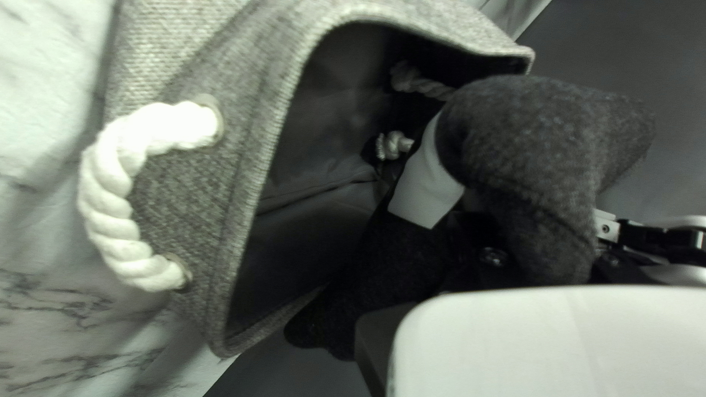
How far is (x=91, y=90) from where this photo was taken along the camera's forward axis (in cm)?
19.8

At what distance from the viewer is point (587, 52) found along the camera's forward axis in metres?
0.65

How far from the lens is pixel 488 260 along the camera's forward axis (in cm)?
11.2

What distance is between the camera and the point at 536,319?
71 millimetres

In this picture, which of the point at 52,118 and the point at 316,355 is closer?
the point at 52,118

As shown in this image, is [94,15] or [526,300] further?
[94,15]

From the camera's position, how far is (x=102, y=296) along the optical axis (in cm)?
27.9

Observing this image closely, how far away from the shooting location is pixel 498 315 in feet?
0.24

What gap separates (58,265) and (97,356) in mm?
113

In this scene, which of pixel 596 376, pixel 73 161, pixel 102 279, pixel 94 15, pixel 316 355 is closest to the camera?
pixel 596 376

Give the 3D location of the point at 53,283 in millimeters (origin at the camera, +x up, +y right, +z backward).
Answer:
(-53, -183, -243)

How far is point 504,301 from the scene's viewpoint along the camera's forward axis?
2.99 inches

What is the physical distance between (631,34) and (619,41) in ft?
0.08

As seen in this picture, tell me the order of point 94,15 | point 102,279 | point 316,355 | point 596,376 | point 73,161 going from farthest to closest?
1. point 316,355
2. point 102,279
3. point 73,161
4. point 94,15
5. point 596,376

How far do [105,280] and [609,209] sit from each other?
0.60 meters

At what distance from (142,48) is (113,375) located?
0.29m

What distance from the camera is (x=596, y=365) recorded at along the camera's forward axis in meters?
0.06

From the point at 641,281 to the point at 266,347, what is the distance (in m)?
0.49

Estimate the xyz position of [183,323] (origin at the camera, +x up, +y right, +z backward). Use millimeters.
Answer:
(-121, -156, -375)

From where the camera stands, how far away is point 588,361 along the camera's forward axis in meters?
0.06

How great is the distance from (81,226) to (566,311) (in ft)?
0.85

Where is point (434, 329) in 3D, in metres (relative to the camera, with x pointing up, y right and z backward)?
(-0.024, 0.016, -0.071)

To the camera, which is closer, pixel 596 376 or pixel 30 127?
pixel 596 376
